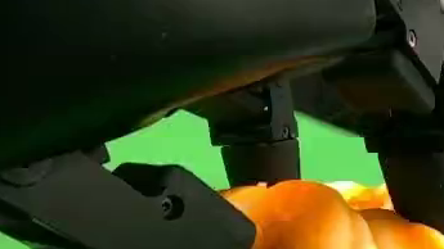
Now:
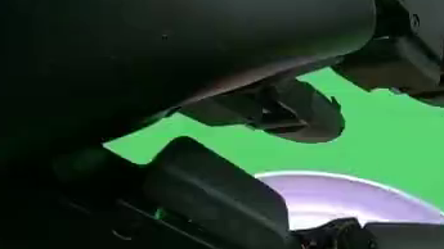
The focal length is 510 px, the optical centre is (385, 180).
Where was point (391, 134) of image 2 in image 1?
out of view
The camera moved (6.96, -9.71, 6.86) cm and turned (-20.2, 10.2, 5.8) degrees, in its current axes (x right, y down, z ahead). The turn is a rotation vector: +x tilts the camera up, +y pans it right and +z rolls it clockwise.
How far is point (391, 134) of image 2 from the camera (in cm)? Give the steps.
Match in image 1: out of view, so can't triangulate
Depth ~ 39.6 cm
